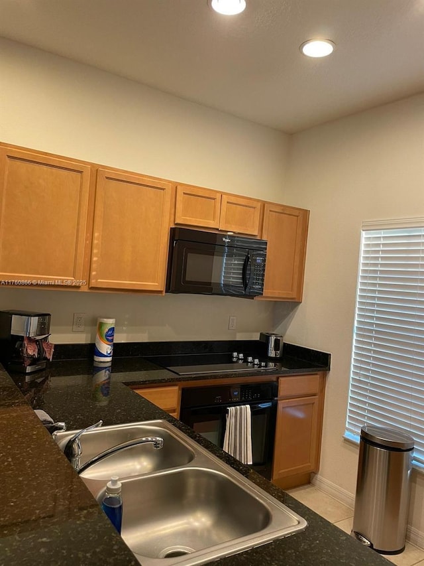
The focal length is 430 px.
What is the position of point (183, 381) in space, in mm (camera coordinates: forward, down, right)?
(2586, 596, -175)

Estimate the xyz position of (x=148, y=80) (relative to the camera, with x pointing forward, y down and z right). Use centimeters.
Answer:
(294, -140, -44)

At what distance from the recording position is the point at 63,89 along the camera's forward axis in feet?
8.94

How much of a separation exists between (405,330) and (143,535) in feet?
6.98

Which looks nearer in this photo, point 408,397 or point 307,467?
point 408,397

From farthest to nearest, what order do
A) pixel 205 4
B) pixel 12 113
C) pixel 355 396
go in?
pixel 355 396, pixel 12 113, pixel 205 4

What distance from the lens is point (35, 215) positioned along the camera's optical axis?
235cm

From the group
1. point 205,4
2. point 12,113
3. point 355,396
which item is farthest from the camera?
point 355,396

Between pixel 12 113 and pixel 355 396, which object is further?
pixel 355 396

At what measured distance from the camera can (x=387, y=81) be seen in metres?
2.67

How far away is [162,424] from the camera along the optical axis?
5.65ft

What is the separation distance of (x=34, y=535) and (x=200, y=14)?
227 cm

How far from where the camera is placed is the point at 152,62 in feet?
8.73

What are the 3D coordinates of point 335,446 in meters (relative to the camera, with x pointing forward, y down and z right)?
(3.17, 1.22, 0.92)

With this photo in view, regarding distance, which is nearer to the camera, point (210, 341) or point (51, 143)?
point (51, 143)

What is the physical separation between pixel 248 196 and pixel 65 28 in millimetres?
1789

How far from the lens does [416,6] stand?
194 cm

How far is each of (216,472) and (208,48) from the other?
7.31ft

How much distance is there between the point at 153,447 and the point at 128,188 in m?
1.58

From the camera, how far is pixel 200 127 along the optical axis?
3.30m

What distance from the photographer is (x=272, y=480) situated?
305 centimetres

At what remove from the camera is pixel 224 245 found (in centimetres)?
297

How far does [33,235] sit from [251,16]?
63.2 inches
